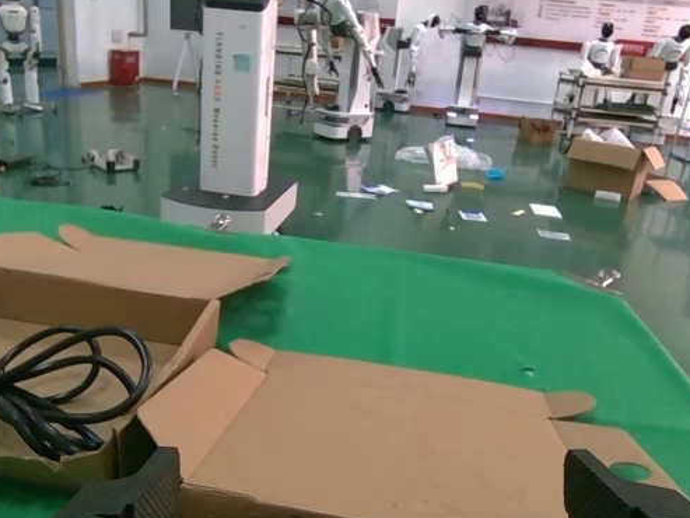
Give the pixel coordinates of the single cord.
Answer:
(6, 385)

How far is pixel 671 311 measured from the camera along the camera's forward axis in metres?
2.579

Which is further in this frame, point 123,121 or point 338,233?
point 123,121

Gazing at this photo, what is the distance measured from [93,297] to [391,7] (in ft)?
21.454

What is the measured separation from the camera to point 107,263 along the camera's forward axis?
616mm

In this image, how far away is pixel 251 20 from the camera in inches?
92.58

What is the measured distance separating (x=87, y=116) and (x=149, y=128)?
30.15 inches

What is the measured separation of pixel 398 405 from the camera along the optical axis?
426mm

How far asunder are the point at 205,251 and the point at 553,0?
6.509 meters

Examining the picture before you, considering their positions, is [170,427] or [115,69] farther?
[115,69]

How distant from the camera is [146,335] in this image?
1.660ft

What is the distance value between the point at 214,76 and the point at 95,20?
15.738 ft

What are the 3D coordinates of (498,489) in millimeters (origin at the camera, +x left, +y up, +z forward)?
(-92, -138, 335)

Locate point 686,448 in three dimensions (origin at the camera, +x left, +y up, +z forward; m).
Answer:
(-0.272, -0.151, 0.446)

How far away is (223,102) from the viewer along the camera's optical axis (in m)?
2.481

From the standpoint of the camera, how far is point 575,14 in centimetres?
599.4

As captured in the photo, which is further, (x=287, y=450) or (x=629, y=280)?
(x=629, y=280)

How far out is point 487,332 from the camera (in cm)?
59.2
